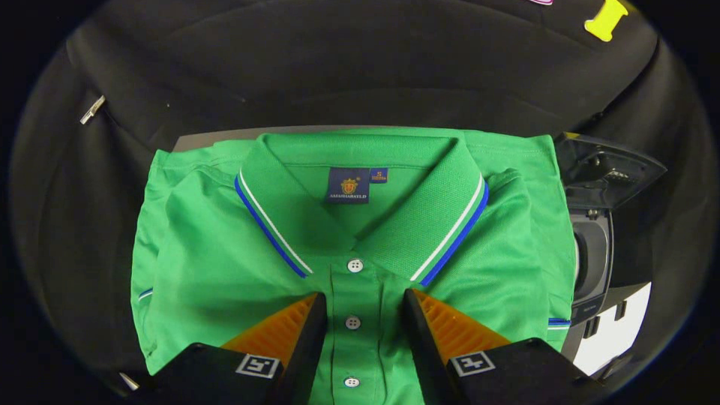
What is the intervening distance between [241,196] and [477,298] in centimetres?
18.3

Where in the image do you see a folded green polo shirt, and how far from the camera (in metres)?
(362,250), 0.154 metres

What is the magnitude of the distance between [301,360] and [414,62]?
693 mm

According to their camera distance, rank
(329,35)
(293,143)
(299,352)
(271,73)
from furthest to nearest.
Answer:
(271,73), (329,35), (293,143), (299,352)

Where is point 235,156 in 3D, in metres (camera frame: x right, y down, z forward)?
(-0.112, -0.047, 0.198)

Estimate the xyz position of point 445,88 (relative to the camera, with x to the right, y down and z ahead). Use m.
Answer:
(0.250, -0.384, 0.619)

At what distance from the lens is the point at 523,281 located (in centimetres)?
13.4

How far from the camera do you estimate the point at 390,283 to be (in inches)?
5.81

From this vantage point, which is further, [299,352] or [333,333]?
[333,333]

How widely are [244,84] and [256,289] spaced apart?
2.174 feet

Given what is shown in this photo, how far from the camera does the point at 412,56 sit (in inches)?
20.29

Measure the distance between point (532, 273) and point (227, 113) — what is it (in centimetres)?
86.4

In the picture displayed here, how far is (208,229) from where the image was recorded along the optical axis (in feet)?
0.533

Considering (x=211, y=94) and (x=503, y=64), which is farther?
(x=211, y=94)

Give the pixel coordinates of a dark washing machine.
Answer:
(591,250)

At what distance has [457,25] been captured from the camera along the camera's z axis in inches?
15.66

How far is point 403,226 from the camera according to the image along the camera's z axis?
0.154 m

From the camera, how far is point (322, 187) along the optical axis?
17.8 centimetres

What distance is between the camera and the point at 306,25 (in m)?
0.402
